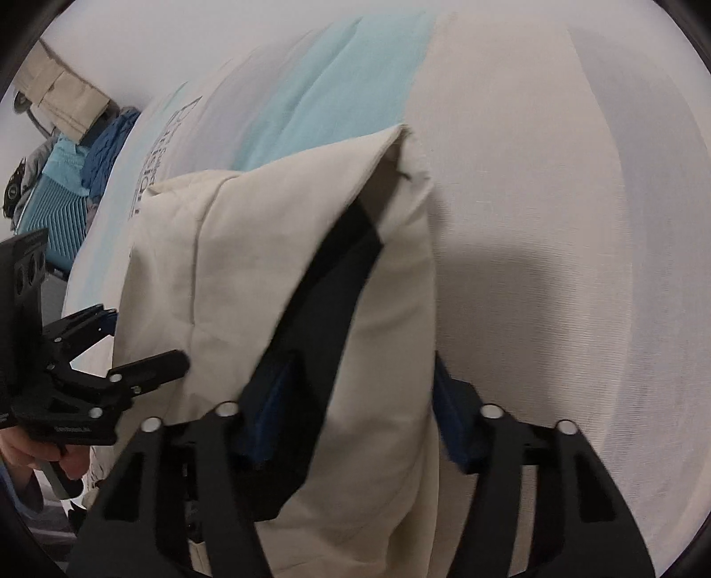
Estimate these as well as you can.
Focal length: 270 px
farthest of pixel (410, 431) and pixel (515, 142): pixel (515, 142)
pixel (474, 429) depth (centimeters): 6.9
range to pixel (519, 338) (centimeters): 11.3
